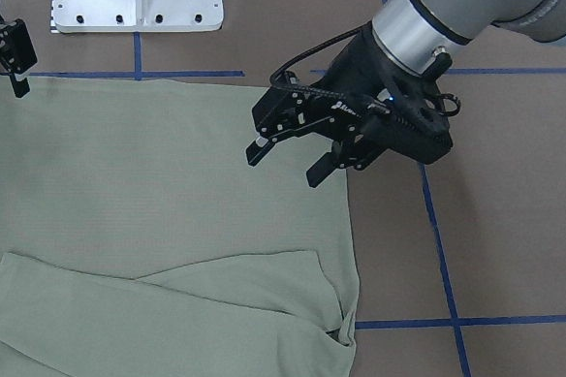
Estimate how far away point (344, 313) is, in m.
0.845
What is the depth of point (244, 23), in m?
1.052
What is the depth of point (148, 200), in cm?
91.2
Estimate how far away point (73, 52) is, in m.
1.013
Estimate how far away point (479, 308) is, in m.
0.871
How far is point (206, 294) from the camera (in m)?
0.850
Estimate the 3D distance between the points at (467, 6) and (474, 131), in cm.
50.5
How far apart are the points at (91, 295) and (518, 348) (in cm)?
54.2
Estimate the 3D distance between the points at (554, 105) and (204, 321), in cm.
64.3
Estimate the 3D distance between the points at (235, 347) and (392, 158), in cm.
37.1
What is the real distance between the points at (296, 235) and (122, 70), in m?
0.365
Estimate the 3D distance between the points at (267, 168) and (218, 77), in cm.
17.4
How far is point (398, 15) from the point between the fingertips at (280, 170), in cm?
20.4
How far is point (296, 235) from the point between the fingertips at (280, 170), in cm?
20.6
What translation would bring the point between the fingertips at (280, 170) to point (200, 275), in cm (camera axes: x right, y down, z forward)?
-8.2, 11.9, 15.1
